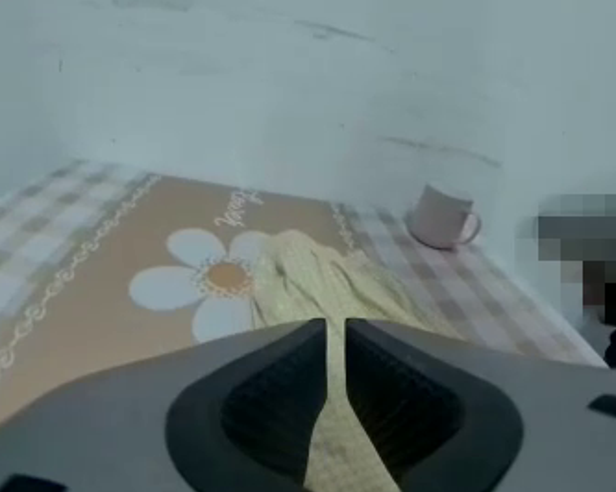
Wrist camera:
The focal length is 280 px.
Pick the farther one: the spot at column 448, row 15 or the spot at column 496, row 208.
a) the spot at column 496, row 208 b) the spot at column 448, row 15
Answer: a
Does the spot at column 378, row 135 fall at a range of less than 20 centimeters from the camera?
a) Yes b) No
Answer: b
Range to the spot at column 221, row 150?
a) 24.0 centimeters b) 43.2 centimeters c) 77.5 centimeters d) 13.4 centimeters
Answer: b
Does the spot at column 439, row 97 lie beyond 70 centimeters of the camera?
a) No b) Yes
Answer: a
